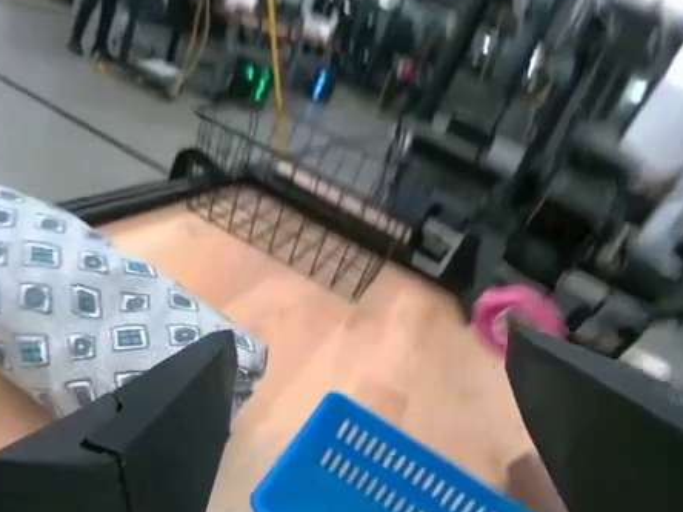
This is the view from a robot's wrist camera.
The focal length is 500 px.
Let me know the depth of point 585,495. 81 mm
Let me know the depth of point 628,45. 543 mm
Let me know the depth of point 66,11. 5214 mm
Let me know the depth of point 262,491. 240 mm
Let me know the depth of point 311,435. 304 mm
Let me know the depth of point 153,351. 268 mm
